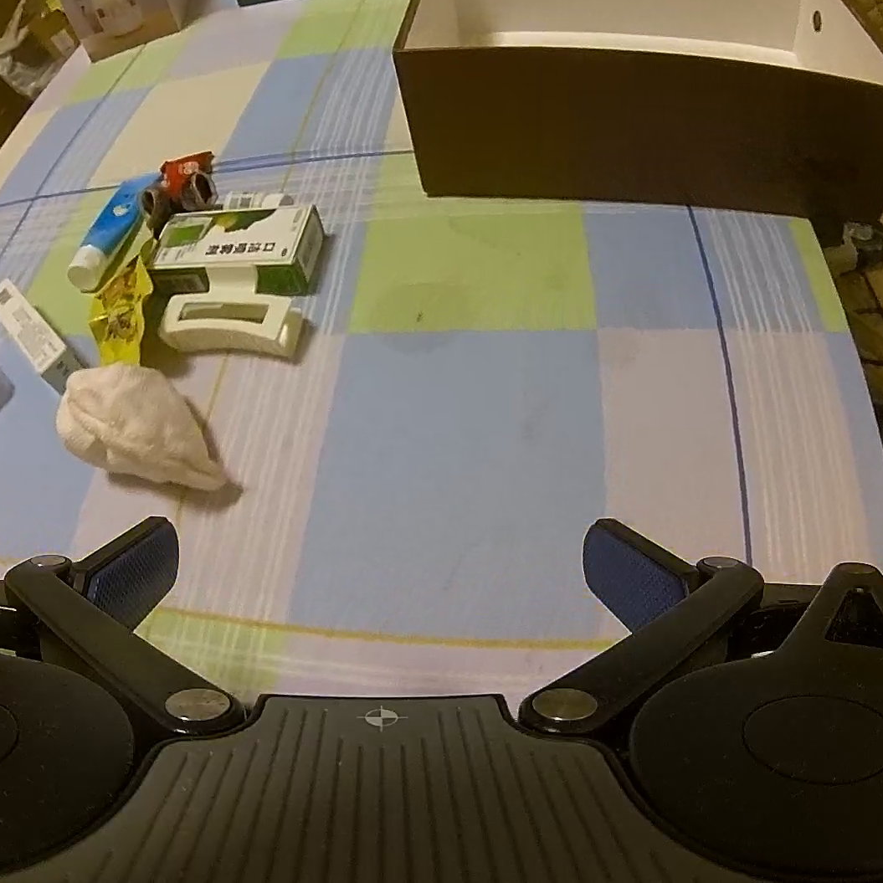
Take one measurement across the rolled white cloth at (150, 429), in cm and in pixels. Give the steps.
Actual span ≈ 6.0 cm
Edge pixels: (137, 480), (164, 375)
Span in the image = √((164 - 137)² + (480 - 375)²) = 108 px
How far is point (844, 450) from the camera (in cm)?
26.7
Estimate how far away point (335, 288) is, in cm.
39.9
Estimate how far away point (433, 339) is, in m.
0.362
